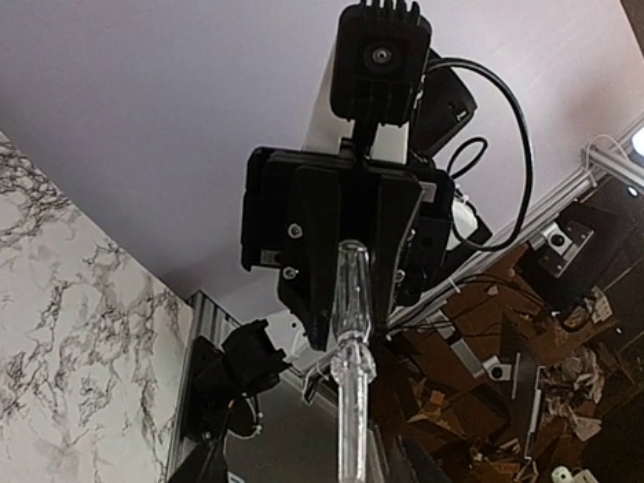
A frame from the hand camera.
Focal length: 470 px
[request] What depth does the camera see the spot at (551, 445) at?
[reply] 322.4 centimeters
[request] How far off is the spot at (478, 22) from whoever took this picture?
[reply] 63.7 centimeters
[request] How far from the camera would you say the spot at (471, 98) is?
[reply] 26.8 centimeters
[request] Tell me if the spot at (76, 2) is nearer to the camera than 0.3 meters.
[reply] no
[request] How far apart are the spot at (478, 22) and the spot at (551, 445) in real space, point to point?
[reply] 364.3 centimeters
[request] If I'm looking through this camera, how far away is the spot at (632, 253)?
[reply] 313.4 centimeters
